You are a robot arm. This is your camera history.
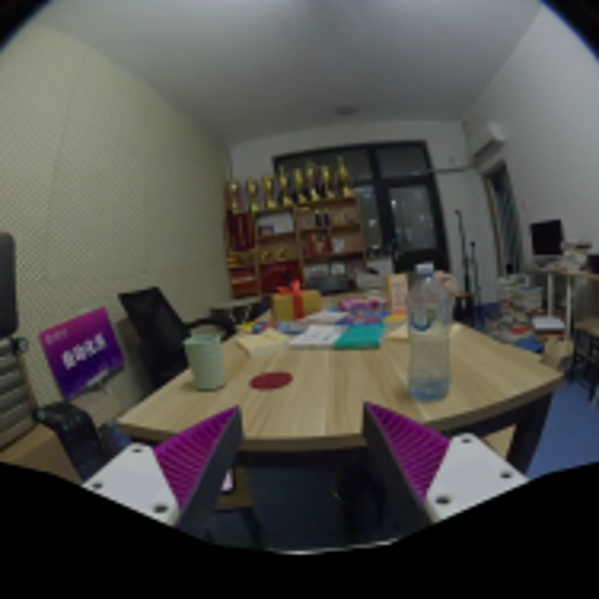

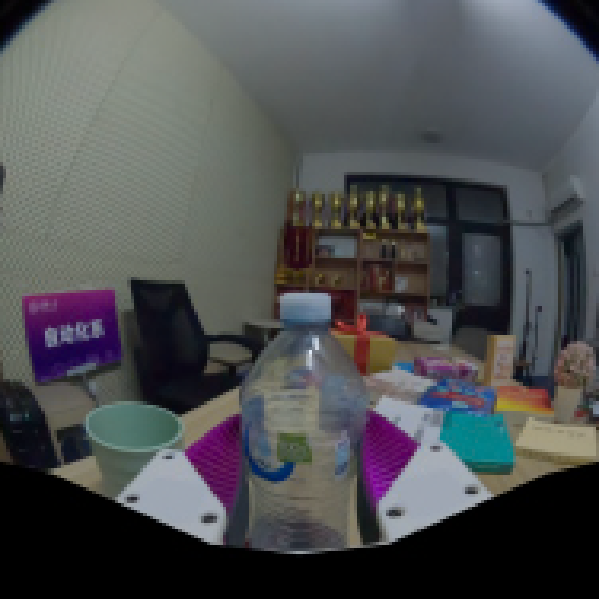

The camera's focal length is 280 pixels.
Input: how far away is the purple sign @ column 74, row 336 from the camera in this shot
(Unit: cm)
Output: 106 cm
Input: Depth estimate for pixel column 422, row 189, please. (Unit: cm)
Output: 329 cm
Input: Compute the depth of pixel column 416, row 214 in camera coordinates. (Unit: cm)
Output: 306 cm
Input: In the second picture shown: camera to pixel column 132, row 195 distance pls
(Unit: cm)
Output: 139 cm
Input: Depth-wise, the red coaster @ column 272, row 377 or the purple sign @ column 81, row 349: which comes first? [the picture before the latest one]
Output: the red coaster
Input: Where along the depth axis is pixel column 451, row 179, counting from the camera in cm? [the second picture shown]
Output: 313 cm
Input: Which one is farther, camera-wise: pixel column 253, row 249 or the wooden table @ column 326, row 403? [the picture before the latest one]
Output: pixel column 253, row 249
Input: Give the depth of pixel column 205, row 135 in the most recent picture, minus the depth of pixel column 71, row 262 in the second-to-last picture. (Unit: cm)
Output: 57 cm
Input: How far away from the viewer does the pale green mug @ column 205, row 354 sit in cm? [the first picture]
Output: 55 cm
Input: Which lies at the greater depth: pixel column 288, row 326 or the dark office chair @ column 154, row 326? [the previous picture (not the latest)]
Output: the dark office chair @ column 154, row 326
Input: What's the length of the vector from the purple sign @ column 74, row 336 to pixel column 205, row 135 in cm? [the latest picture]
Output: 176 cm
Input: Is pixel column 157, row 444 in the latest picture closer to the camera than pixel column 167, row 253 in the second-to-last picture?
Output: yes
